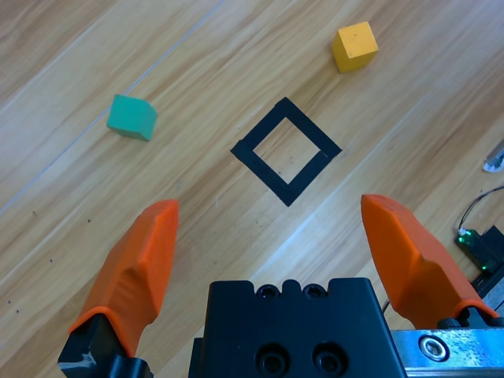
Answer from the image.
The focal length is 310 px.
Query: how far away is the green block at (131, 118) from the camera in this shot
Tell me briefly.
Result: The green block at (131, 118) lies at roughly 36.0 centimeters from the camera.
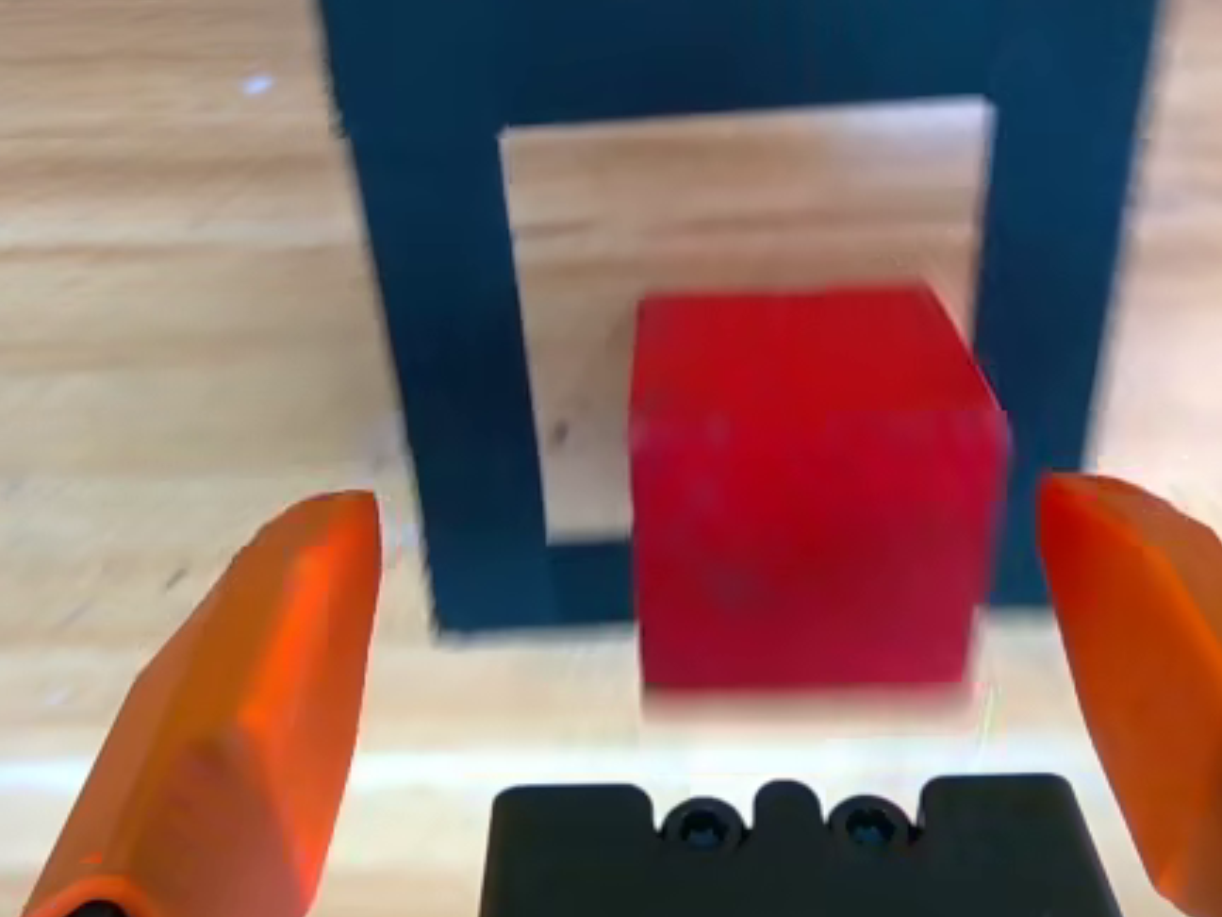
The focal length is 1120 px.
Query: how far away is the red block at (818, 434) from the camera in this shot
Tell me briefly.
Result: The red block at (818, 434) lies at roughly 11.7 centimeters from the camera.
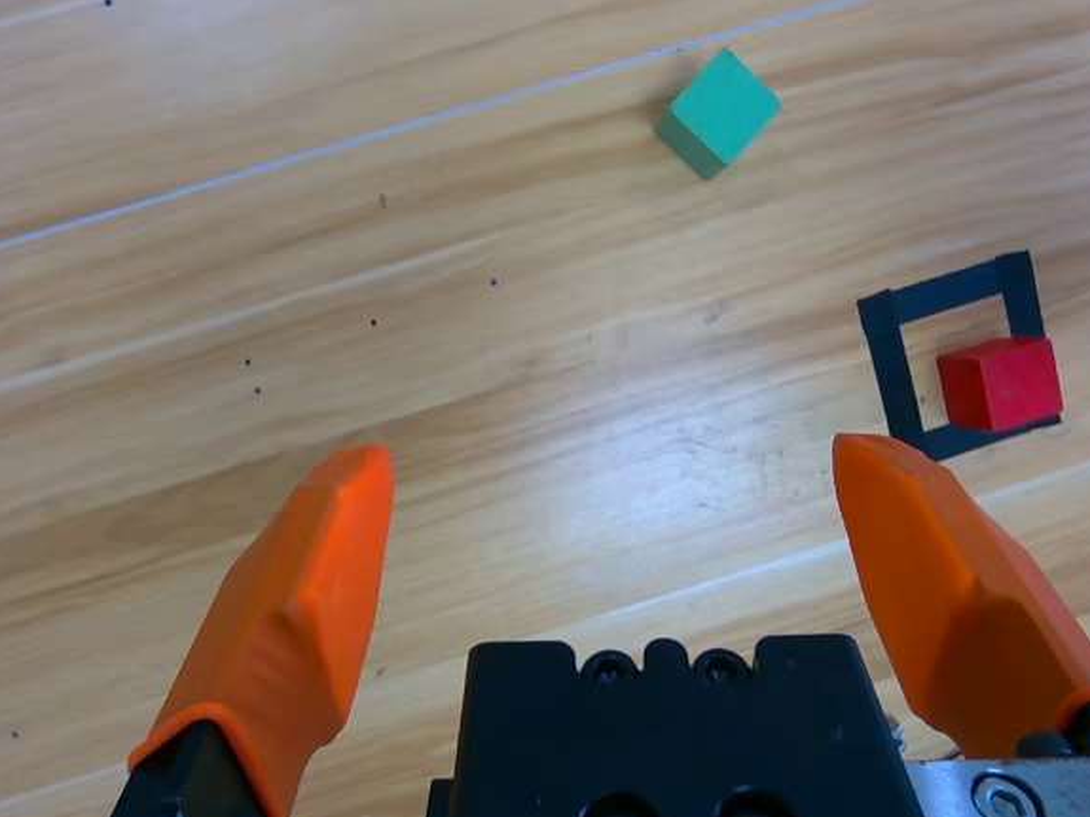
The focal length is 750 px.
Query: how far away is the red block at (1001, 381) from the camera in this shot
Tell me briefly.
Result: The red block at (1001, 381) lies at roughly 37.8 centimeters from the camera.
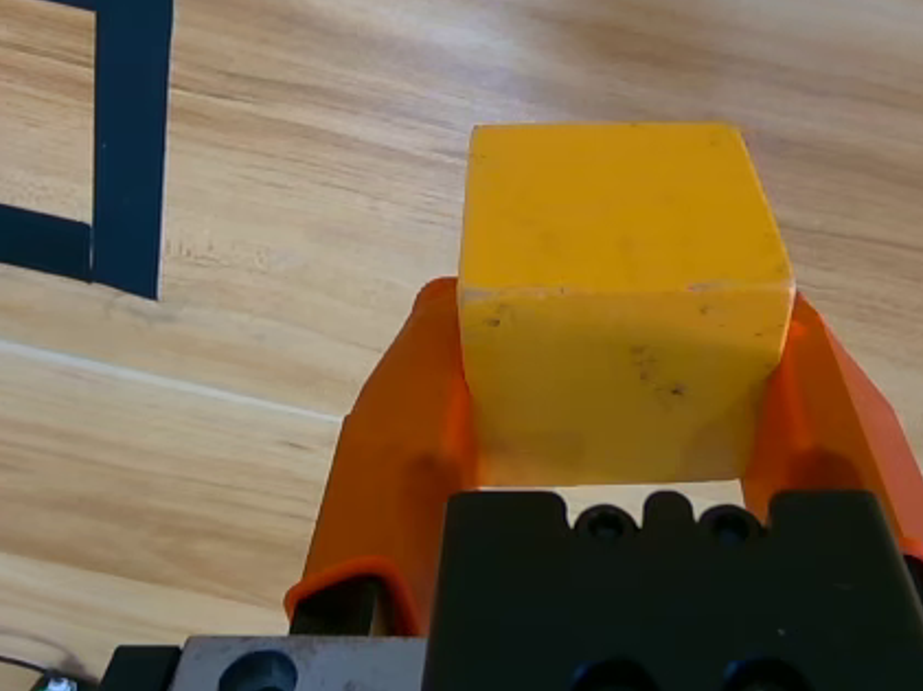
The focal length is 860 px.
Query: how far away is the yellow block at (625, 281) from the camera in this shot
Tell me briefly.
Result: The yellow block at (625, 281) lies at roughly 10.8 centimeters from the camera.
